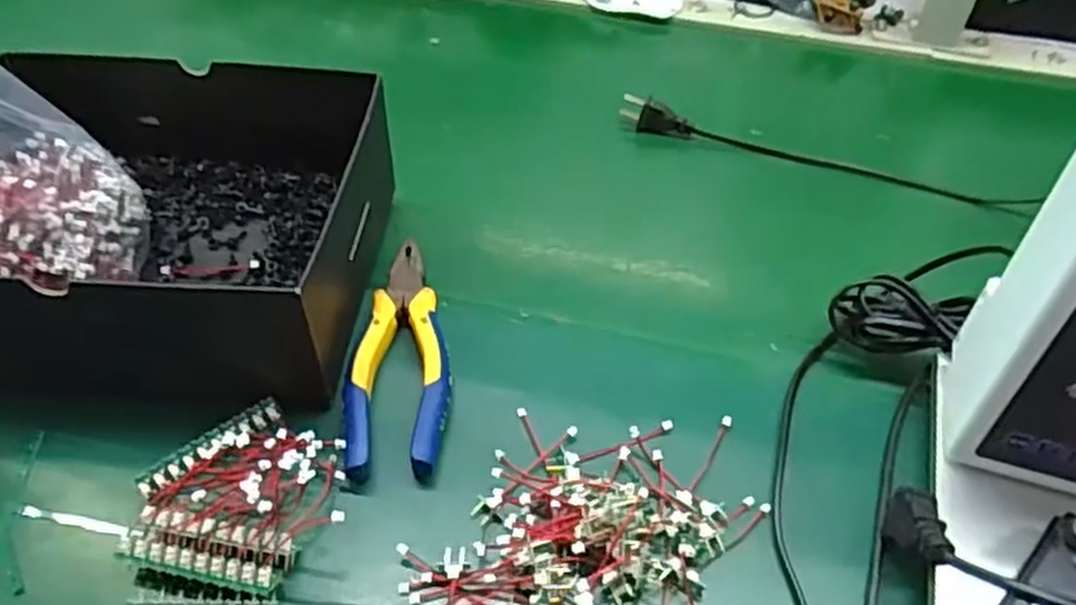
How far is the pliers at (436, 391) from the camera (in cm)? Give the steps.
Edge pixels: (414, 240), (414, 476)
Physical size parallel to the image plane ≈ 13.0 cm
Size in the image = 476 - 240 = 236 px
Focal length ≈ 810 px
Depth = focal length · physical size / size in the image = 810 · 13.0 / 236 = 44.6 cm
